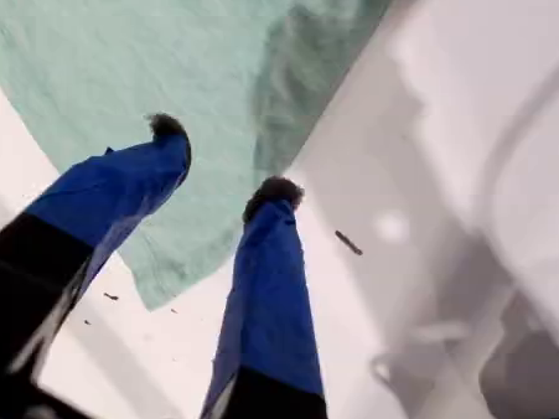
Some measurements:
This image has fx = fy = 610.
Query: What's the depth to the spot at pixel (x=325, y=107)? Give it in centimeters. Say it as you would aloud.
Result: twenty-five centimetres
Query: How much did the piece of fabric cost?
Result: Can't tell from the photo
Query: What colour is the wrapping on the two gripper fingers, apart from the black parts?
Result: Blue
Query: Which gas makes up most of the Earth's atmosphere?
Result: Nitrogen makes up most of it, at about 78 percent.
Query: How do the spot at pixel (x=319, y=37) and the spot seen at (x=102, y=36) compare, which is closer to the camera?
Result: the spot at pixel (x=319, y=37)
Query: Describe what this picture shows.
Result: Two blue-and-black gripper fingers with dark, fuzzy tips reach over a pale green cloth on a white surface with a few small dark bits scattered on it.
